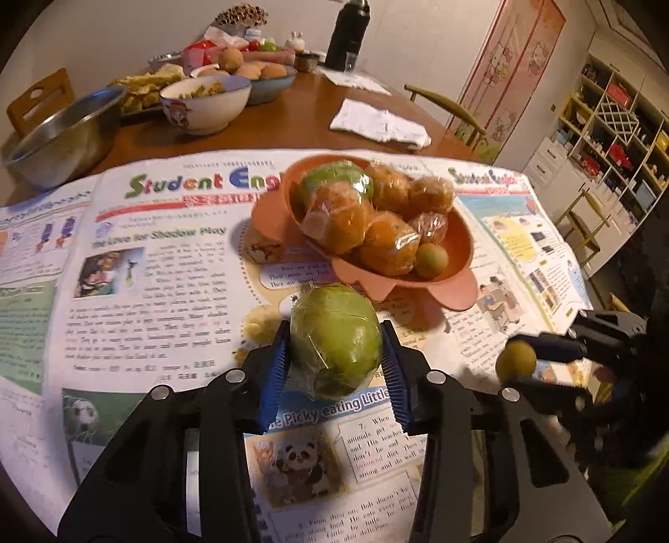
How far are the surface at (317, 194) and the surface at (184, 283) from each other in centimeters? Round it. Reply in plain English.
About 10 centimeters apart.
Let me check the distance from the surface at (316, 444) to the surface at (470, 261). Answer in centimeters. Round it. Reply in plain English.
Roughly 16 centimeters.
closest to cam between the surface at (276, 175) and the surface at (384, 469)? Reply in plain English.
Looks like the surface at (384, 469).
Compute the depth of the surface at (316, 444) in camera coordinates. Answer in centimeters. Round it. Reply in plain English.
Approximately 11 centimeters.
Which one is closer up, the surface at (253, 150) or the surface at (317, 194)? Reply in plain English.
That's the surface at (317, 194).
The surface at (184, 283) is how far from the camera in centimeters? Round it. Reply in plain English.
It's 14 centimeters away.
